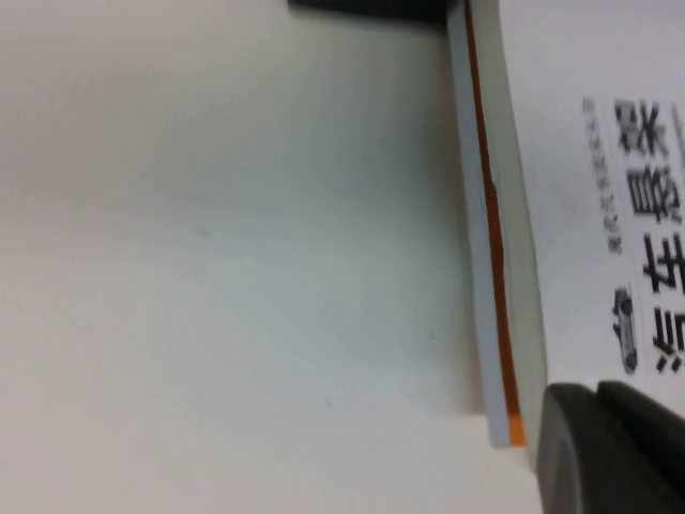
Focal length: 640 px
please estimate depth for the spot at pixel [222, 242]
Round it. ~27 centimeters
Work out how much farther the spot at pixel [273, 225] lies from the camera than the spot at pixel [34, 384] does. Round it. ~5 centimeters
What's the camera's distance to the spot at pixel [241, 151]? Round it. ~29 centimeters
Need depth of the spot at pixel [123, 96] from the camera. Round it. ~28 centimeters
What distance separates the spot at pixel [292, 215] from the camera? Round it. ~28 centimeters
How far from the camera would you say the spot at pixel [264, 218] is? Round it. ~28 centimeters
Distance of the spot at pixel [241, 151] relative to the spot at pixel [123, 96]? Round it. ~5 centimeters
